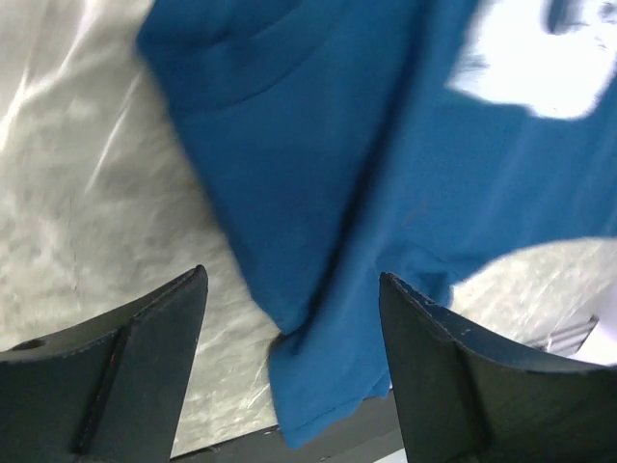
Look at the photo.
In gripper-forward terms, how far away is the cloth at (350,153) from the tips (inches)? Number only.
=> 2.8
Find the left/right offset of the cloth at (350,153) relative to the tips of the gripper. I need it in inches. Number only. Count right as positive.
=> 1.1
